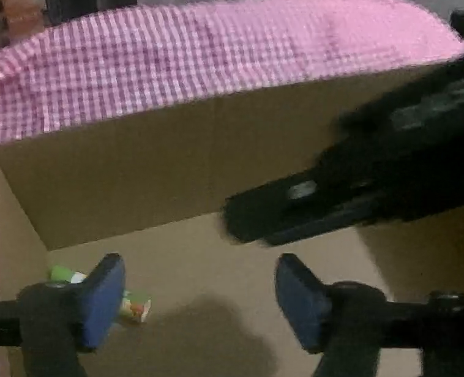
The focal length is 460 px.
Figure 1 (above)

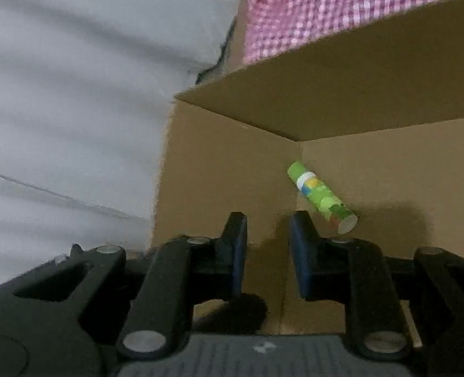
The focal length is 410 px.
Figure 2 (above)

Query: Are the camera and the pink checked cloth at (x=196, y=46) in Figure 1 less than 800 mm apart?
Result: Yep.
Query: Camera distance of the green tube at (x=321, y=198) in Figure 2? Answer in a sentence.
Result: Along the camera's viewing axis, the green tube at (x=321, y=198) in Figure 2 is 296 mm out.
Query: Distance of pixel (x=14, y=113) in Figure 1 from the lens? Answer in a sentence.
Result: Pixel (x=14, y=113) in Figure 1 appears at a camera distance of 353 mm.
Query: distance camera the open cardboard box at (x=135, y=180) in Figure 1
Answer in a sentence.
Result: The open cardboard box at (x=135, y=180) in Figure 1 sits 273 mm from the camera.
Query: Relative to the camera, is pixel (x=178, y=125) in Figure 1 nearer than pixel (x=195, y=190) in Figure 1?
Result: Yep.
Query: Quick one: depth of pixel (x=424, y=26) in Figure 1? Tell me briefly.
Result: The depth at pixel (x=424, y=26) in Figure 1 is 504 mm.
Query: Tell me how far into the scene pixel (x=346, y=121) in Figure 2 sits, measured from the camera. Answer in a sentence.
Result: The camera sees pixel (x=346, y=121) in Figure 2 at a depth of 272 mm.
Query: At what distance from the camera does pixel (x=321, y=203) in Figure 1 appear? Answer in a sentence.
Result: The distance from the camera to pixel (x=321, y=203) in Figure 1 is 133 mm.
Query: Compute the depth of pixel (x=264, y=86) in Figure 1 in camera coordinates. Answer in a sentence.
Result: Seen from the camera, pixel (x=264, y=86) in Figure 1 lies at a depth of 253 mm.
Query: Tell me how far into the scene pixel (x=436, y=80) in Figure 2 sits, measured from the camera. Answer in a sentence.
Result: The camera's distance to pixel (x=436, y=80) in Figure 2 comes out to 192 mm.
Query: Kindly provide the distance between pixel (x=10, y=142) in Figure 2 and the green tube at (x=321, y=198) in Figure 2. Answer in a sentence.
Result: In the real scene, pixel (x=10, y=142) in Figure 2 and the green tube at (x=321, y=198) in Figure 2 are separated by 918 mm, point to point.
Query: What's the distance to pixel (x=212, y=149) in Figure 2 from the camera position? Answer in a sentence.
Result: In camera coordinates, pixel (x=212, y=149) in Figure 2 has a depth of 285 mm.
